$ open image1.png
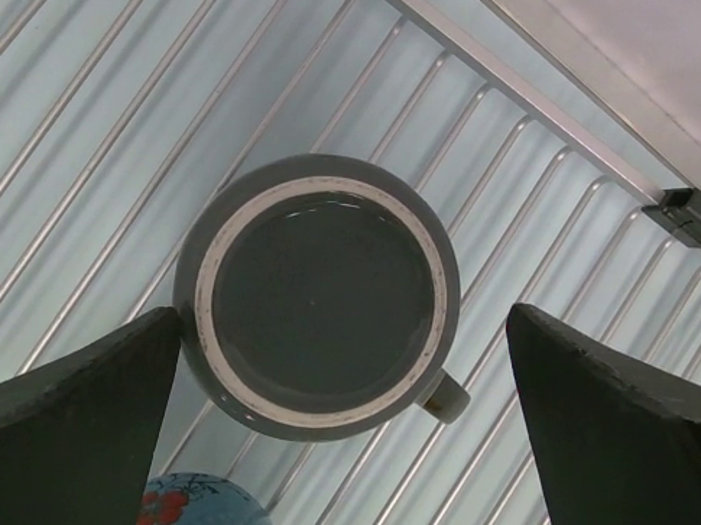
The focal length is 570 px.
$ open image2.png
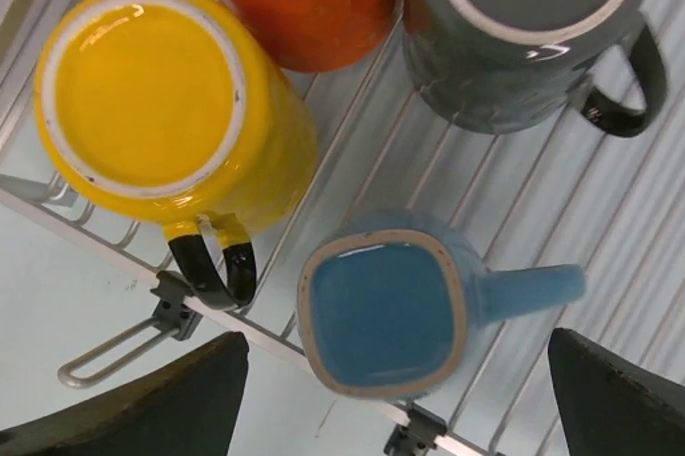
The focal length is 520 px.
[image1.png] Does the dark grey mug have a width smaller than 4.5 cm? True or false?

False.

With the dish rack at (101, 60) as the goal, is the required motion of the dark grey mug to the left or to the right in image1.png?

Left.

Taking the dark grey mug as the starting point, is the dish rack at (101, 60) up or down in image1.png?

Up.

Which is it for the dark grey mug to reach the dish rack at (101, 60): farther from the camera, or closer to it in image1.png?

Farther.

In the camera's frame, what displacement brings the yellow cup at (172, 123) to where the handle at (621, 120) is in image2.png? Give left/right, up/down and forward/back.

17.6 cm right / 1.9 cm up / 5.9 cm forward.

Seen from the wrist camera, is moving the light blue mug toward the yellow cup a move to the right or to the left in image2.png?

Left.

